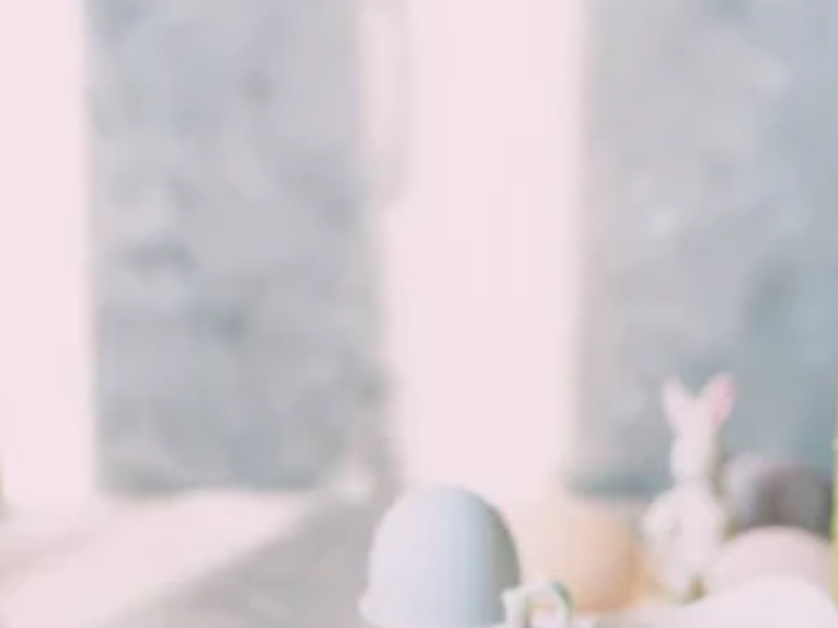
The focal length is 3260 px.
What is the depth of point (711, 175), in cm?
125.4
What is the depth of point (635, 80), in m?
1.239
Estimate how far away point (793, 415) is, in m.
1.293
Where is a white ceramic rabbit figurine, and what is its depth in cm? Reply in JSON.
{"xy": [691, 491], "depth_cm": 107.5}
